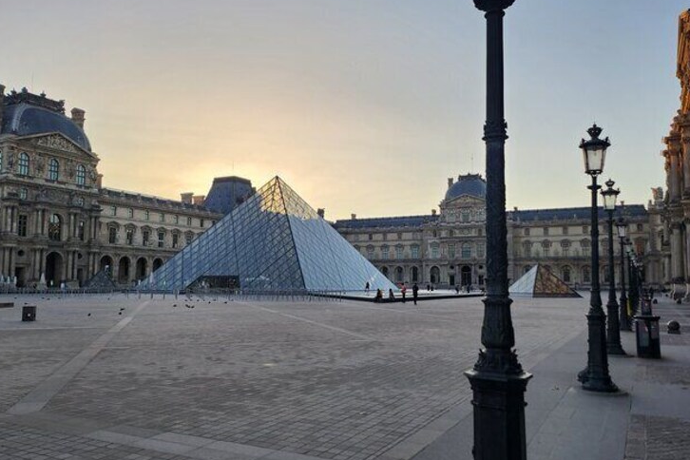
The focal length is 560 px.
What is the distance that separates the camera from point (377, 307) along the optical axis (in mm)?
26143

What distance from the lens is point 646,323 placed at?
966cm

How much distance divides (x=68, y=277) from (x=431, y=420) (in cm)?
6153

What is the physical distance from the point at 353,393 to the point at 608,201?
6.54m

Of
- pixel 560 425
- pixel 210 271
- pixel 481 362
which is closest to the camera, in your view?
pixel 481 362

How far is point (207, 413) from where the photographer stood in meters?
5.60

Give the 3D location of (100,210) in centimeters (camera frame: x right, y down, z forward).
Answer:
(-2735, -218, 6321)

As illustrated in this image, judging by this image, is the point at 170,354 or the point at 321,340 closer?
the point at 170,354

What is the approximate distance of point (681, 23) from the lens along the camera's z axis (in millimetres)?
38510

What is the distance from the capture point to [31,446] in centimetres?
452

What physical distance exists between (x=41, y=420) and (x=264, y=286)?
30701mm

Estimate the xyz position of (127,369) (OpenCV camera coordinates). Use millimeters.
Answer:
(-3150, 2018, 8226)

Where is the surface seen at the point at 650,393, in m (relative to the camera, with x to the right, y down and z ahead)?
(3.66, 1.97, 6.77)

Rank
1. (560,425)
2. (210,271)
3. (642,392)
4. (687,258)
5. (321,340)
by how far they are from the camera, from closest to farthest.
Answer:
(560,425) < (642,392) < (321,340) < (687,258) < (210,271)

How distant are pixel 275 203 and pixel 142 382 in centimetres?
3472

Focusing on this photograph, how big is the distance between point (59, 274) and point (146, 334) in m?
53.5

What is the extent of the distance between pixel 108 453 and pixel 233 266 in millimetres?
34267

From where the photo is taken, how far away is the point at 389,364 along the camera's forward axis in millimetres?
8786

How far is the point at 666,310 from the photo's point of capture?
944 inches

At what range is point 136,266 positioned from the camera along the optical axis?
70687 millimetres

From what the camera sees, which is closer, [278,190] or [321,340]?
[321,340]

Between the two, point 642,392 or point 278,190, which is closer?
point 642,392

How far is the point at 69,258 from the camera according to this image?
59.7 metres
